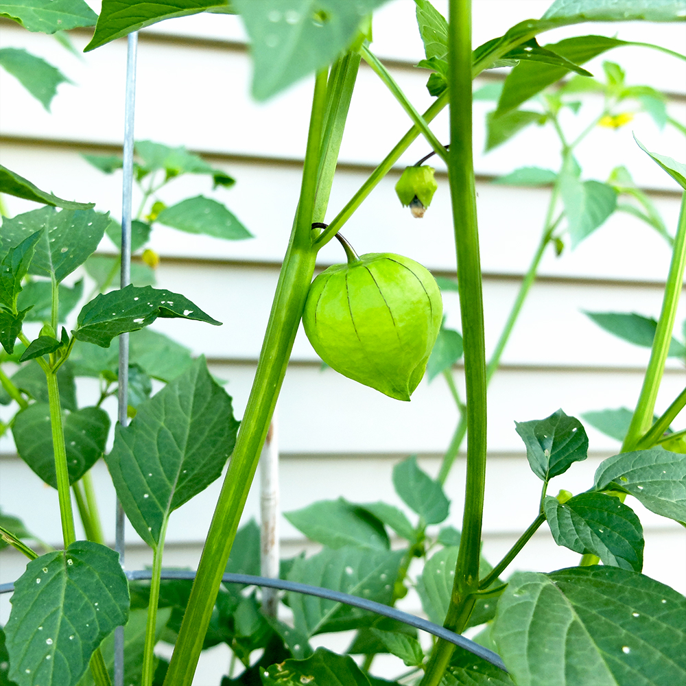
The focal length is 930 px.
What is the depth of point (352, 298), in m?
0.246
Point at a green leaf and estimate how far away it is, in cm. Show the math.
Pixel: (171, 449)
Edge pixels: (132, 523), (211, 378)
Apparent size = √((211 - 132)² + (523 - 378)²) = 165 px
Physical size ≈ 5.4 cm
Depth = focal length × physical size / apparent size = 930 × 5.4 / 165 = 30.4 cm
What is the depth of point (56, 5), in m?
0.294
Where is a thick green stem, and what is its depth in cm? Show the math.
Pixel: (60, 461)
Edge pixels: (51, 370), (68, 545)
Apparent size = √((68 - 51)² + (545 - 370)²) = 176 px
Physical size ≈ 5.1 cm
Depth = focal length × physical size / apparent size = 930 × 5.1 / 176 = 26.9 cm
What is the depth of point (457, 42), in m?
0.215
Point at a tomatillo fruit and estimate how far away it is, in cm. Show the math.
Pixel: (375, 320)
Edge pixels: (339, 264), (416, 386)
Apparent size = √((416 - 339)² + (386 - 264)²) = 144 px
Physical size ≈ 3.9 cm
Depth = focal length × physical size / apparent size = 930 × 3.9 / 144 = 25.2 cm
